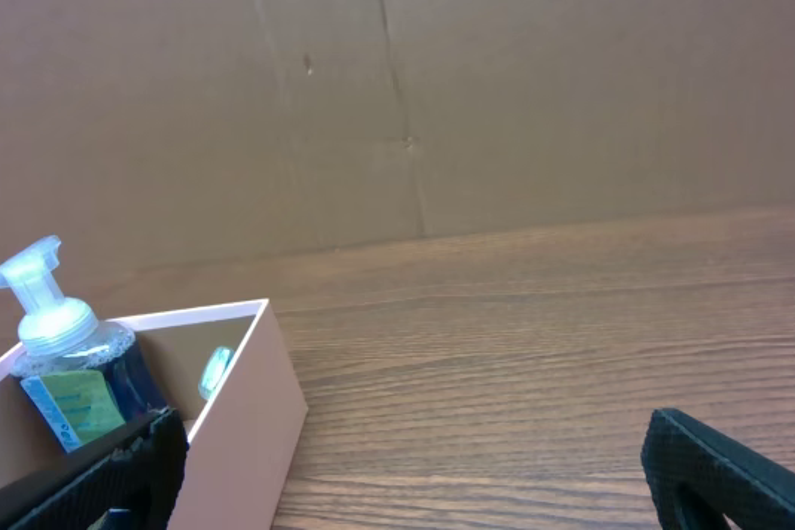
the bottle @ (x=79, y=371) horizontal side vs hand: left
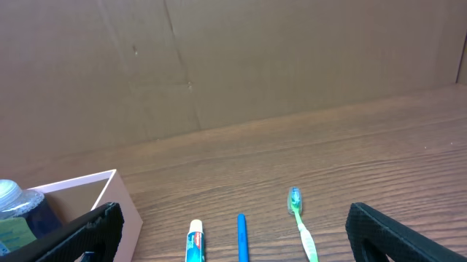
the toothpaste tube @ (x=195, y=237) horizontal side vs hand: left
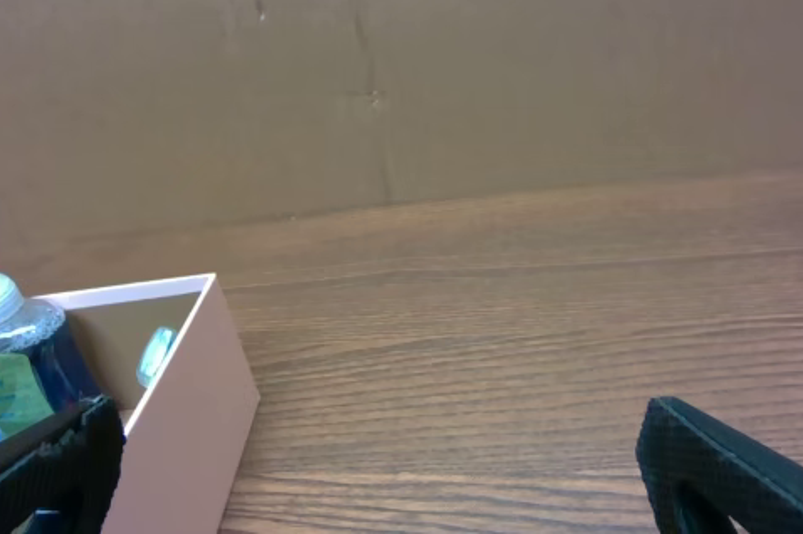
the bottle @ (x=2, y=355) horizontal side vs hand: left
